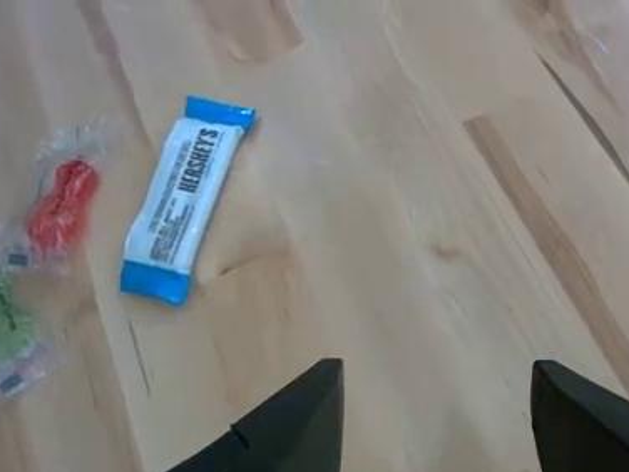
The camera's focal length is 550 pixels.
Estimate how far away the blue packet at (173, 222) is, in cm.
24.9
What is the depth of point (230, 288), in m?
0.228
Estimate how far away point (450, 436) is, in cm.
19.7
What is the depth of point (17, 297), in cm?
24.0
